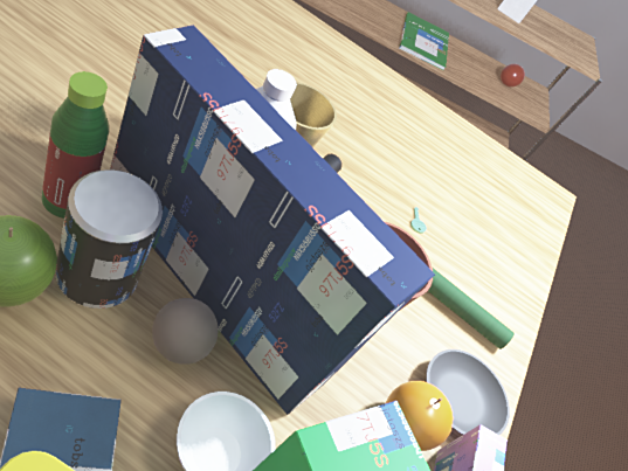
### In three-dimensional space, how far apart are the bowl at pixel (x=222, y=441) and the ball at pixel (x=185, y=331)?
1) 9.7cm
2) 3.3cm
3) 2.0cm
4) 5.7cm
1) 9.7cm

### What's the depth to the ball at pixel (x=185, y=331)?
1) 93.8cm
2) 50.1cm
2) 50.1cm

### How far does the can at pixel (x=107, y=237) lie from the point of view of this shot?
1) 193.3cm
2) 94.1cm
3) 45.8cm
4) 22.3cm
3) 45.8cm

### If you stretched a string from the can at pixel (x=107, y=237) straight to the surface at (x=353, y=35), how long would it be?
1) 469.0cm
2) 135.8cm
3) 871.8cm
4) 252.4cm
4) 252.4cm

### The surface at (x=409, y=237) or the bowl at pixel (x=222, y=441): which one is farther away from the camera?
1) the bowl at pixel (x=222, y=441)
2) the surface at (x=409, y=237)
2) the surface at (x=409, y=237)

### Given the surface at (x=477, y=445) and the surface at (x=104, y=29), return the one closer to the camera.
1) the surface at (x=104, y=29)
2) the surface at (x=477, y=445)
2) the surface at (x=477, y=445)

